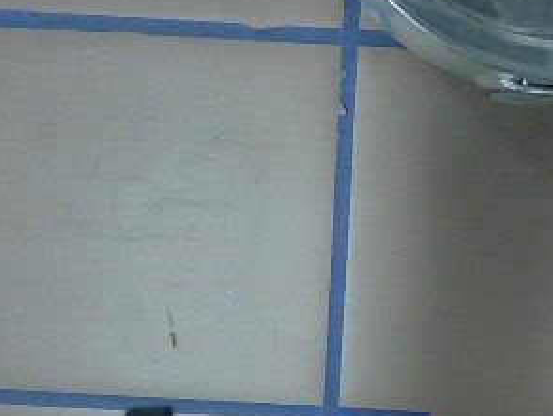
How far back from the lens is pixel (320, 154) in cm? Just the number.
54.1
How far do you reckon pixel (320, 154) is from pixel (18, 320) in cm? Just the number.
21.9
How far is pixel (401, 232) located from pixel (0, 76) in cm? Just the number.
25.9
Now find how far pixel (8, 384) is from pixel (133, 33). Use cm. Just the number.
23.9
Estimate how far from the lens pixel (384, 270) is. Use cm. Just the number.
54.8
